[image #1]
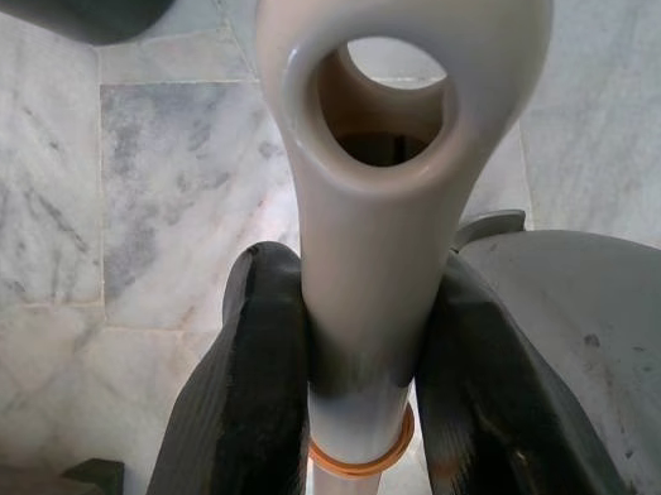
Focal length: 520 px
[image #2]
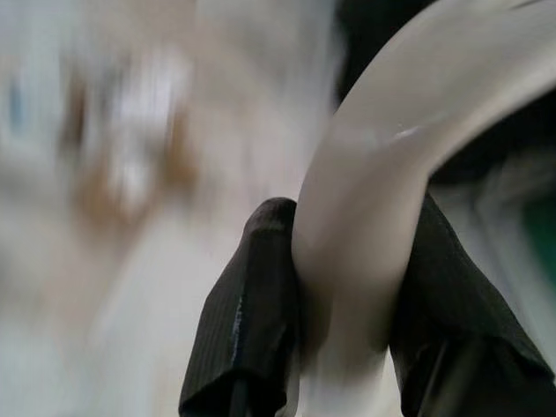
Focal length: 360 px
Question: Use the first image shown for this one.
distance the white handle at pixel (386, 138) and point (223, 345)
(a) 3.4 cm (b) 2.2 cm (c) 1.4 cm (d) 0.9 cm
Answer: (a)

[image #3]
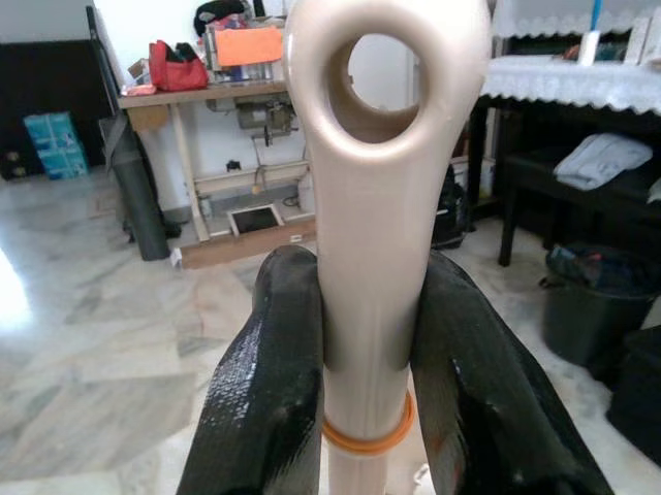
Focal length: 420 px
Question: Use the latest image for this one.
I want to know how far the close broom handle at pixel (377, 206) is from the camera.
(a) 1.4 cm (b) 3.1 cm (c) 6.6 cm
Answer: (c)

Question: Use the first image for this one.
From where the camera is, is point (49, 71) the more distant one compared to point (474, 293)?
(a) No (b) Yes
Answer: (b)

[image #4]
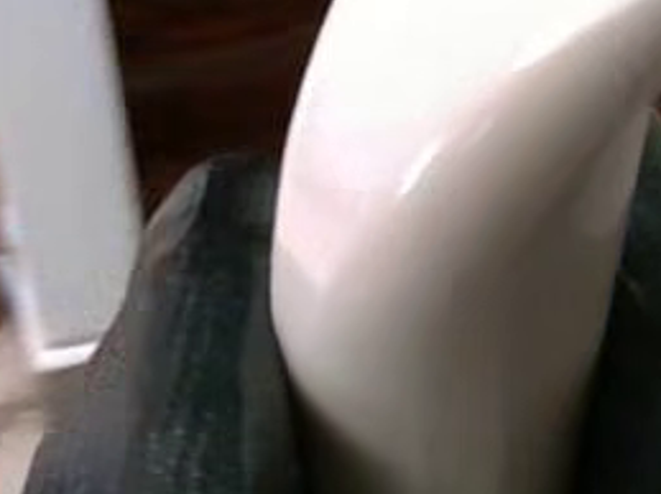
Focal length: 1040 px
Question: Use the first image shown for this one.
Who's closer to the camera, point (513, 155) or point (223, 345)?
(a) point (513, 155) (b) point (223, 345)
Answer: (b)

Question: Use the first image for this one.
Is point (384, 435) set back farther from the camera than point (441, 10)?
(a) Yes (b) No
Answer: (a)

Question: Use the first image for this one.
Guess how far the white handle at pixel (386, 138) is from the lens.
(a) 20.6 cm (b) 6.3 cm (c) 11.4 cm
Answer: (b)

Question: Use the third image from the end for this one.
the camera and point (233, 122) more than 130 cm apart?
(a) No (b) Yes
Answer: (a)

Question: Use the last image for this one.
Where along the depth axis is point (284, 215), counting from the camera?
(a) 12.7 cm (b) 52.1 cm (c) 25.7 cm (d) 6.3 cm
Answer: (d)

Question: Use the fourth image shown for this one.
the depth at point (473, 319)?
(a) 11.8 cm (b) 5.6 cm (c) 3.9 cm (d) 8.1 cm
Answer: (b)

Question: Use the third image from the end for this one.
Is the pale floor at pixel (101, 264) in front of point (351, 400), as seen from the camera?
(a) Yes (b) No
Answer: (b)

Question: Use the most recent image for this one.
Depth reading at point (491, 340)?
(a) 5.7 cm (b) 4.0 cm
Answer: (a)

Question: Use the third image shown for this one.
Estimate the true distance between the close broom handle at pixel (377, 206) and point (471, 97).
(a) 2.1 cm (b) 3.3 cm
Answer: (a)

